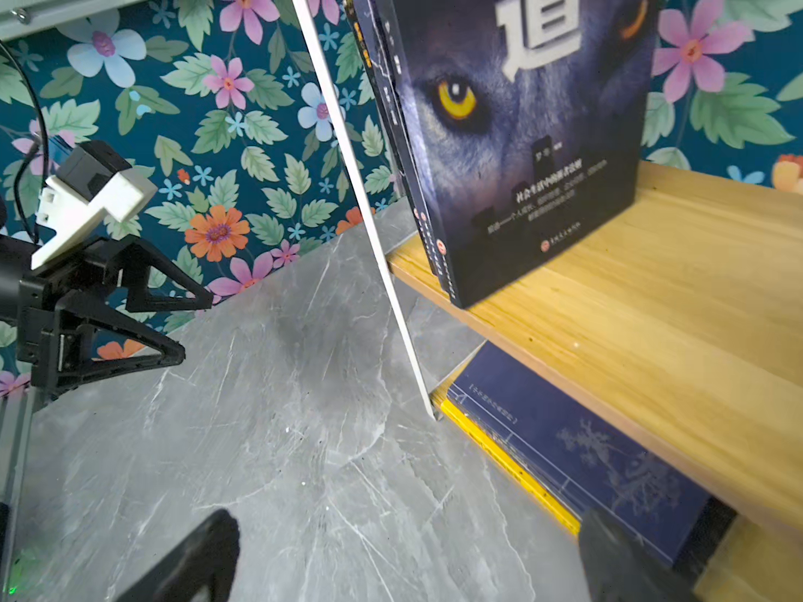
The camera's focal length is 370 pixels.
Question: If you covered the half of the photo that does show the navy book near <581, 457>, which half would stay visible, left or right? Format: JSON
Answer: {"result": "left"}

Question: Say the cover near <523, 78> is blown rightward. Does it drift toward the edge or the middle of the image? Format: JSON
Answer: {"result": "the edge"}

